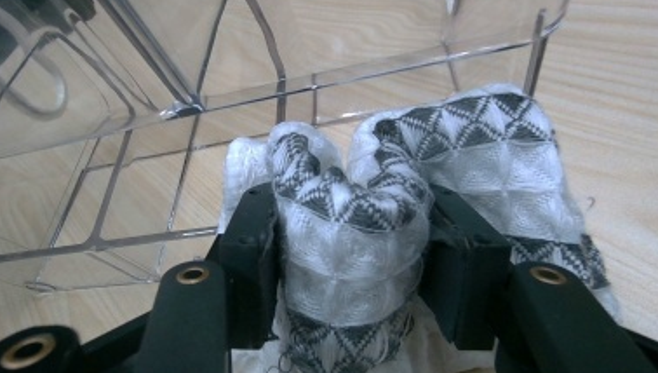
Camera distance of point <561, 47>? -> 20.0 cm
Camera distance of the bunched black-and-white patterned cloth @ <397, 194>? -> 7.0 cm
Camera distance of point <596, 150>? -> 16.2 cm
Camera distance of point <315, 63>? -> 24.4 cm
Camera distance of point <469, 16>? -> 23.3 cm
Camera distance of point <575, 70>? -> 18.8 cm
